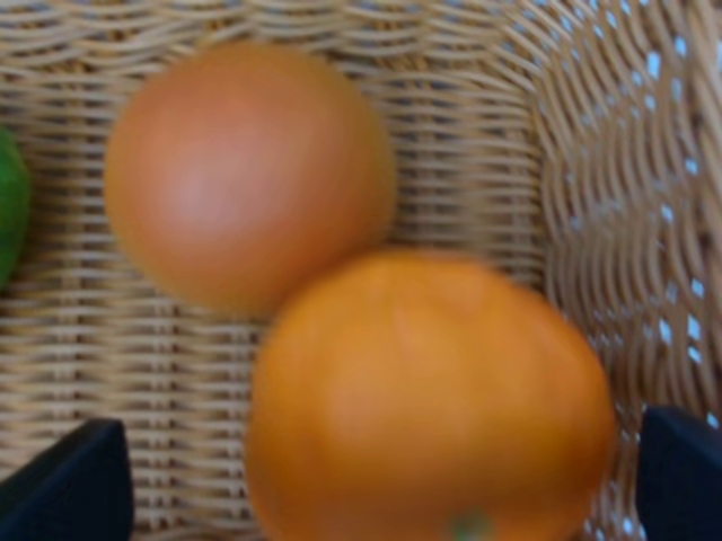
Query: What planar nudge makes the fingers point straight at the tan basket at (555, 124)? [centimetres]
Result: 4.8 to the right, 4.1 up
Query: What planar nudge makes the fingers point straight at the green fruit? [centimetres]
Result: 9.0 to the left, 3.3 up
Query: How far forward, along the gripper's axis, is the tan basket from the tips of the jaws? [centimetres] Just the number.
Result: 8.6
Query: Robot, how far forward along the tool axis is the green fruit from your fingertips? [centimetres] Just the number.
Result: 7.0
